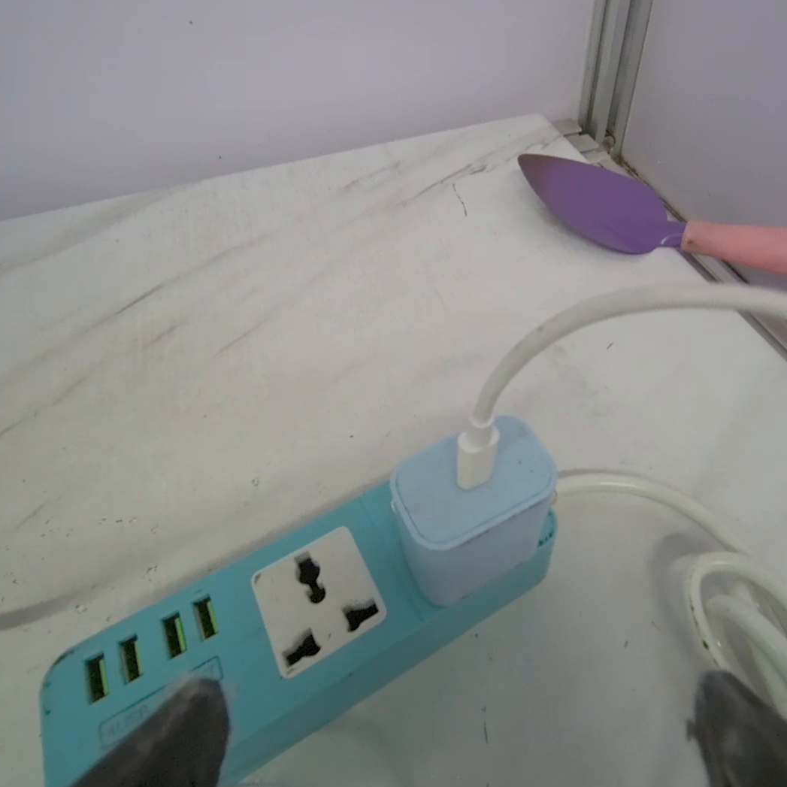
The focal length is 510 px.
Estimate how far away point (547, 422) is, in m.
0.237
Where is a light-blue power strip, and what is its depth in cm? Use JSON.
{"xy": [204, 633], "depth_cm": 15.8}
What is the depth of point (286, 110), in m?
0.379
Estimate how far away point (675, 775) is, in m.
0.157
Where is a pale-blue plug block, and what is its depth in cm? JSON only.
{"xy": [470, 532], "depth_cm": 13.2}
